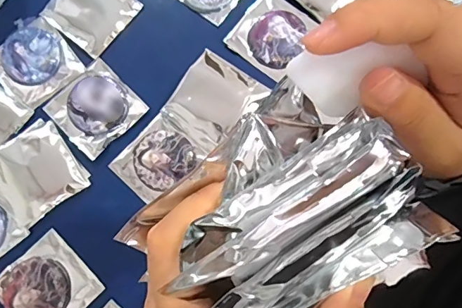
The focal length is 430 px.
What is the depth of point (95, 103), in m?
0.525
